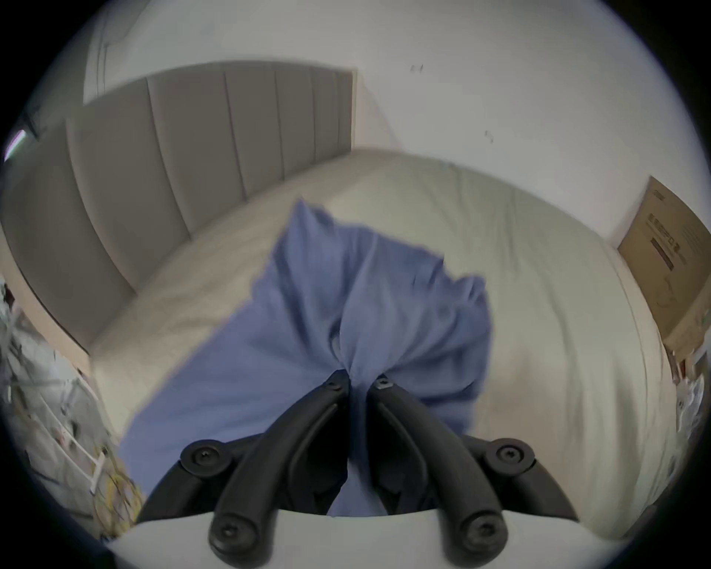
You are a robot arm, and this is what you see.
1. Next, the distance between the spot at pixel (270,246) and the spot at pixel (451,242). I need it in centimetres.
29.9 cm.
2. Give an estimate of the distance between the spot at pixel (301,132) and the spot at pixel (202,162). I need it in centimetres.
32.7 cm.
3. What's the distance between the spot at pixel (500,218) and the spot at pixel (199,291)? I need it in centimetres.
62.8 cm.
